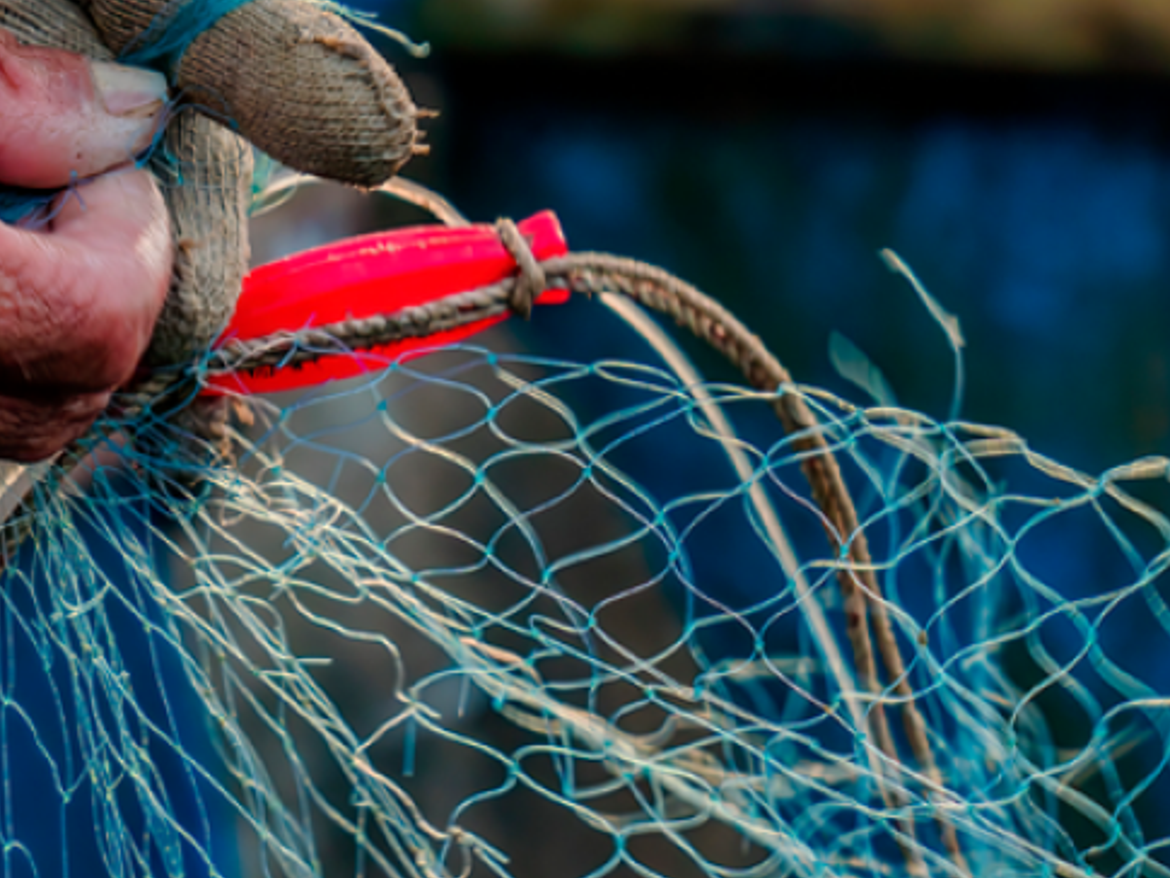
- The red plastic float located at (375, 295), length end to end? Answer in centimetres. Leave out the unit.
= 7.2
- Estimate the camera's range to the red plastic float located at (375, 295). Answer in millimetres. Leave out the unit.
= 497
